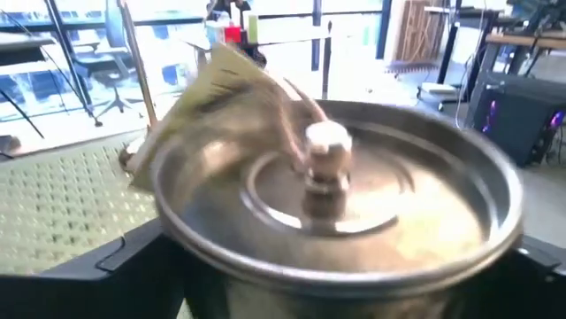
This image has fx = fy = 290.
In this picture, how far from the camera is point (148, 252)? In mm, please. 68 millimetres
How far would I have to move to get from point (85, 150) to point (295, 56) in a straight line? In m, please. 3.874 metres
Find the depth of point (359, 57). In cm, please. 467.0 centimetres
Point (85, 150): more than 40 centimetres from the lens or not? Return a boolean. false
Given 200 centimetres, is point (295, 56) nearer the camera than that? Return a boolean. false
